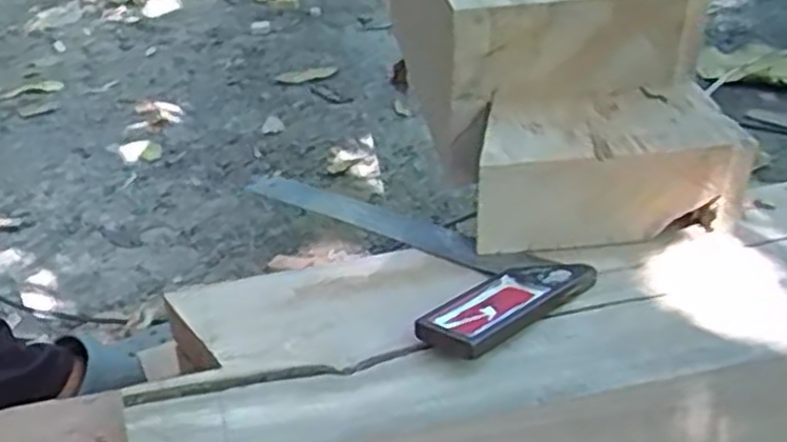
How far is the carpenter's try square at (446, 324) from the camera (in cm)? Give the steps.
Edges: (247, 188), (592, 287)
True span ~ 24.9 cm
Span in pixels = sqrt((592 - 247)**2 + (287 - 188)**2) = 359 px
Focal length ~ 820 px
Distance from the camera = focal length * true span / span in pixels = 820 * 24.9 / 359 = 56.9 cm
